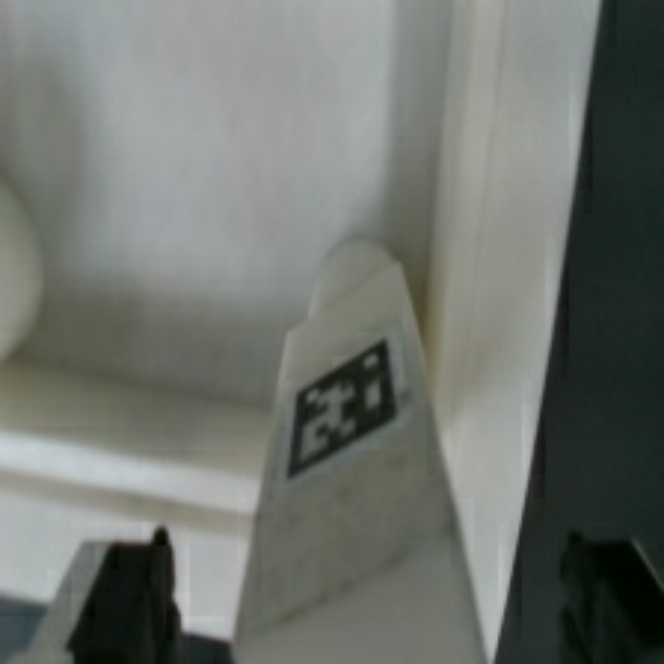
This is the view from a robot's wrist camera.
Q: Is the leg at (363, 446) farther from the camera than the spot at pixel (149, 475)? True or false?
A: False
